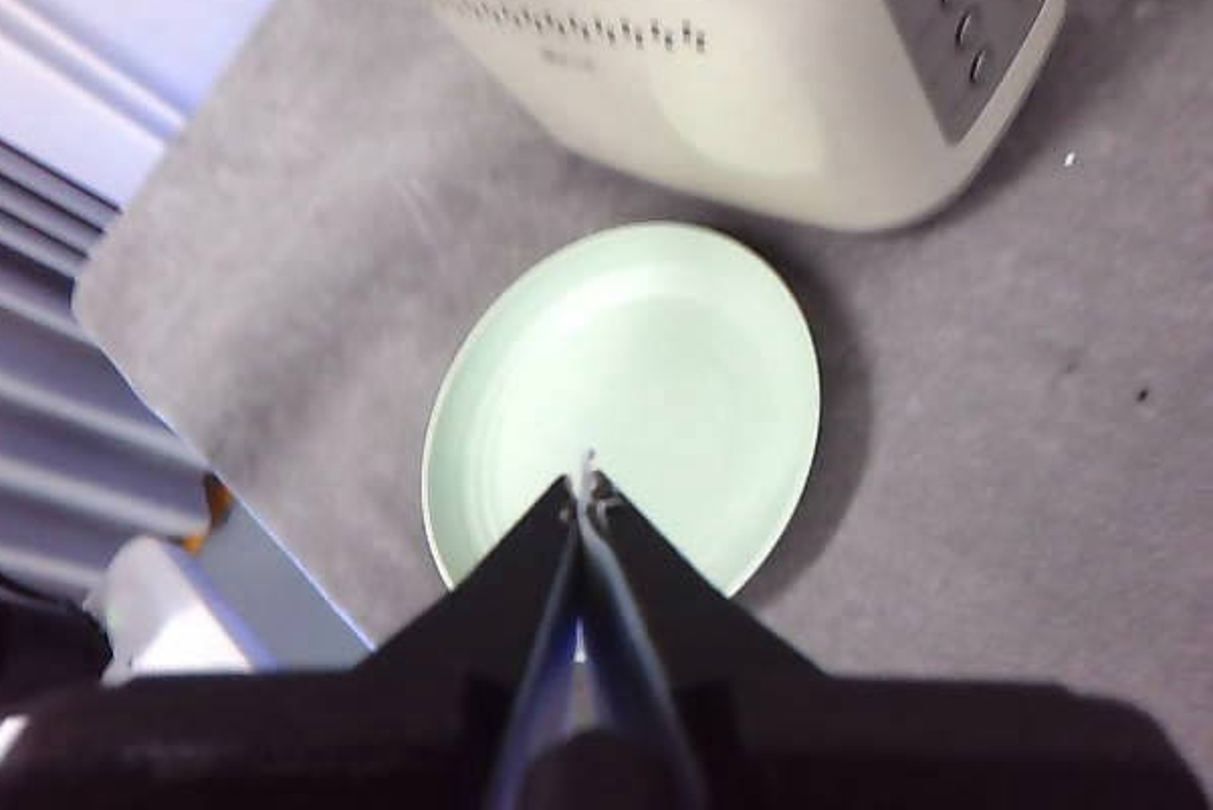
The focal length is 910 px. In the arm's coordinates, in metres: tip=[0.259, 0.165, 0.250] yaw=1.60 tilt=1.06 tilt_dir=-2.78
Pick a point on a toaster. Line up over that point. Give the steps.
Toaster: pixel (729, 23)
Where the gripper would land: (943, 782)
Error right in the image ≈ 0.007 m (measured in the arm's xy plane; from this camera angle, the point appears left of the landing spot)
Error up in the image ≈ 0.195 m
Image right, in the arm's axes = (cos(yaw), sin(yaw)) = (cos(1.60), sin(1.60)) = (-0.029, 1.000)
Image up, in the arm's axes = (-sin(yaw), cos(yaw)) = (-1.000, -0.029)
Move = error right * image right + error up * image up = 0.007 * (-0.029, 1.000) + 0.195 * (-1.000, -0.029) = (-0.195, 0.001) m
Goal = tip + move = (0.259, 0.165) + (-0.195, 0.001) = (0.064, 0.166) m
Length of the move = sqrt((-0.195)^2 + 0.001^2) = 0.195 m
Lined up before moving (within 0.02 m)? 0.195 >= 0.02, so no
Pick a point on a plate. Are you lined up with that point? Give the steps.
Plate: pixel (689, 346)
Where the gripper would land: (943, 782)
Error right in the image ≈ -0.074 m
Error up in the image ≈ 0.184 m
Image right, in the arm's axes = (cos(yaw), sin(yaw)) = (cos(1.60), sin(1.60)) = (-0.029, 1.000)
Image up, in the arm's axes = (-sin(yaw), cos(yaw)) = (-1.000, -0.029)
Move = error right * image right + error up * image up = -0.074 * (-0.029, 1.000) + 0.184 * (-1.000, -0.029) = (-0.182, -0.079) m
Goal = tip + move = (0.259, 0.165) + (-0.182, -0.079) = (0.077, 0.086) m
Length of the move = sqrt((-0.182)^2 + (-0.079)^2) = 0.198 m
Lined up (within 0.02 m)? 0.198 >= 0.02, so no
